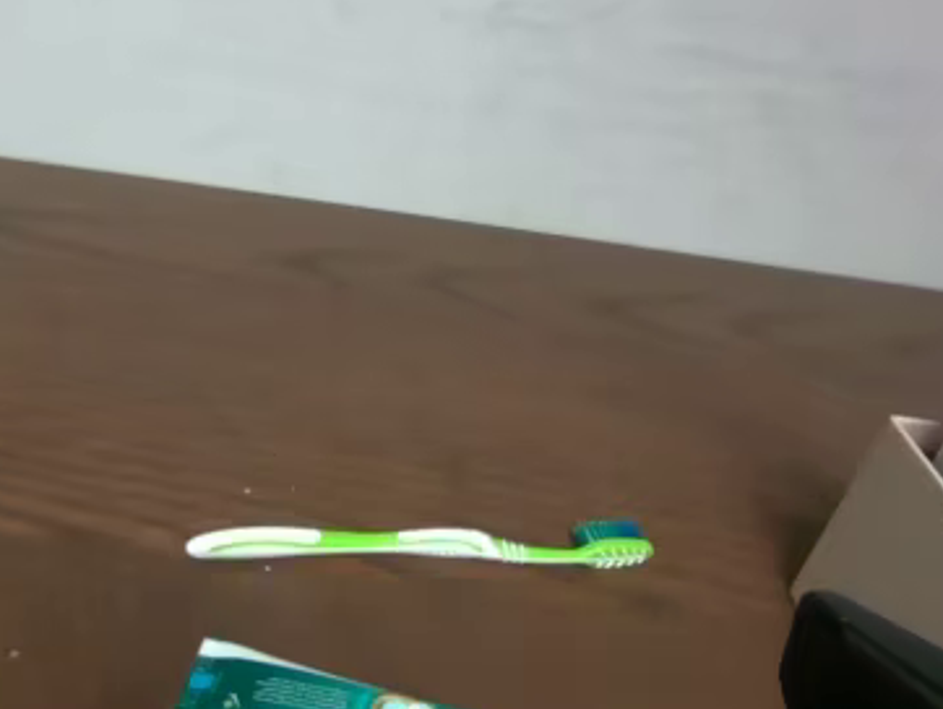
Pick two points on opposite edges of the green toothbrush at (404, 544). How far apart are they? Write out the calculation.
Actual size ≈ 18.8 cm
Edges: (188, 544), (649, 544)
Size in the image = 649 - 188 = 461 px
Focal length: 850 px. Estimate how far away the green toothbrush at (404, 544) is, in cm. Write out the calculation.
Distance = focal length · actual size / size in the image = 850 · 18.8 / 461 = 34.7 cm
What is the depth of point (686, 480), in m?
0.40
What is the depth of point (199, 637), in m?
0.29
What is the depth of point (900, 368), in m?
0.52
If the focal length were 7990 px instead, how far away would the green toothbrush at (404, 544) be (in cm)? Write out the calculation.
Distance = focal length · actual size / size in the image = 7990 · 18.8 / 461 = 325.8 cm
